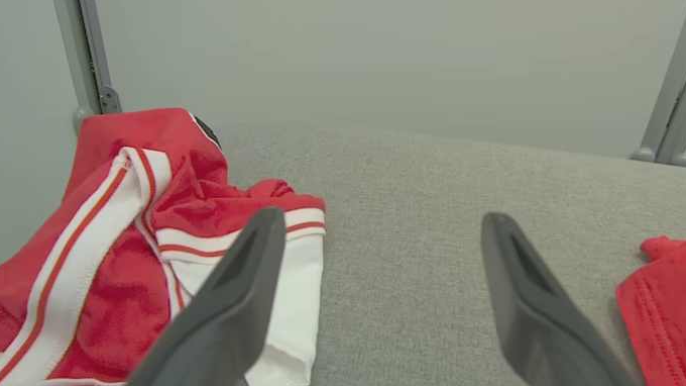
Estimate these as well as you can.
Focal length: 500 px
Report the depth value at the spot at pixel x=395, y=211. Answer in millimeters. Just the number.
363
Of the spot at pixel x=284, y=342 and the spot at pixel x=316, y=245, is the latter farther from the camera? (yes/no)
Yes
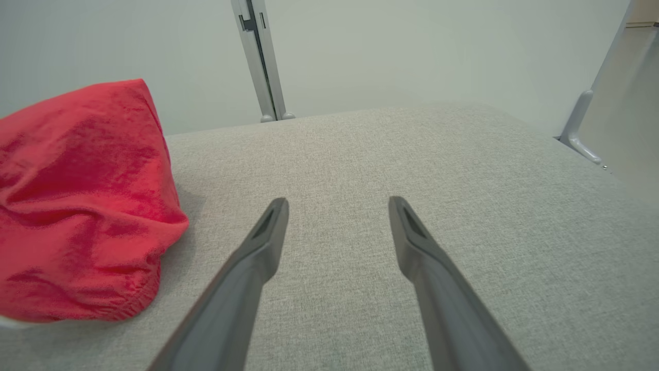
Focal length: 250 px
Report the depth value at the spot at pixel x=367, y=131. Answer in millimeters. Just the number.
368
Of the spot at pixel x=460, y=299 and the spot at pixel x=87, y=218, is the latter farther from the camera? (yes/no)
Yes
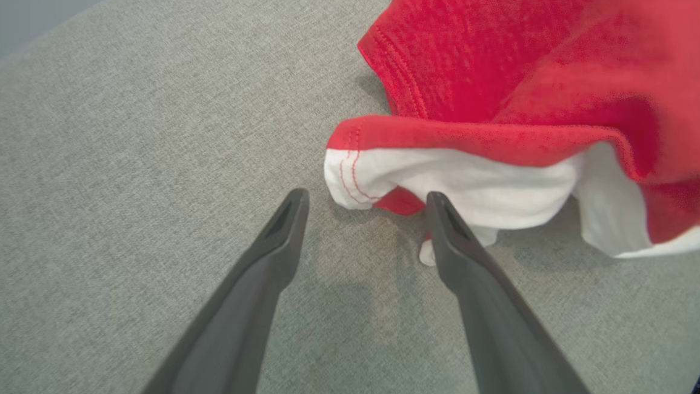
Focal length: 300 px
Report the depth value at the spot at pixel x=251, y=336. Answer in millimeters. Just the number.
66
Of the spot at pixel x=415, y=153 and the spot at pixel x=66, y=99, is the latter farther from the camera? (yes/no)
Yes
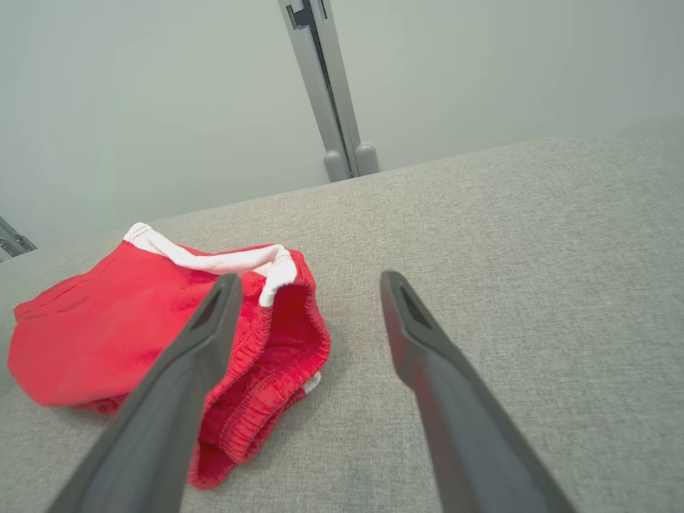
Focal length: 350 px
Report the depth value at the spot at pixel x=273, y=461. Answer in millimeters. Just the number.
186
Of the spot at pixel x=96, y=182 and the spot at pixel x=650, y=265, is the latter farther from the camera? (yes/no)
No
